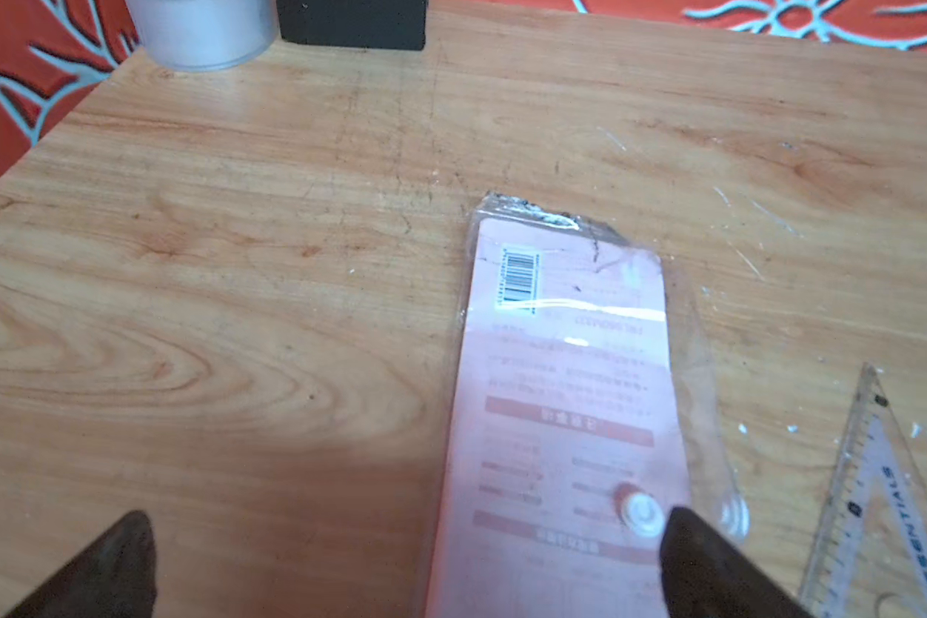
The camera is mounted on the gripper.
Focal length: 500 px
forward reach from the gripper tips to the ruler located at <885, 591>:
2.9 cm
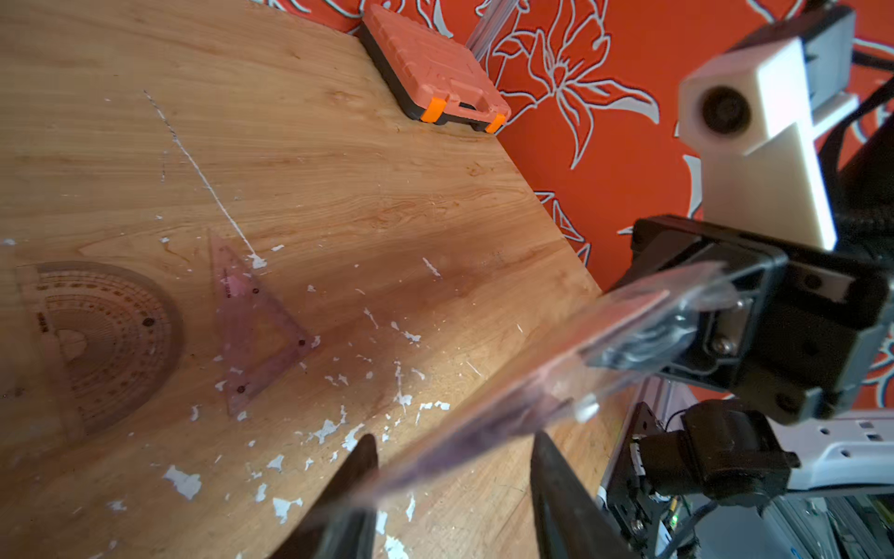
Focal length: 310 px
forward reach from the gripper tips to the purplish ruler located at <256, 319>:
12.8 cm
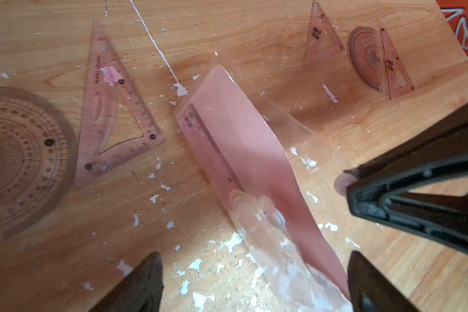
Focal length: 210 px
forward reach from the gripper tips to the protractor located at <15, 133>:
7.1 cm
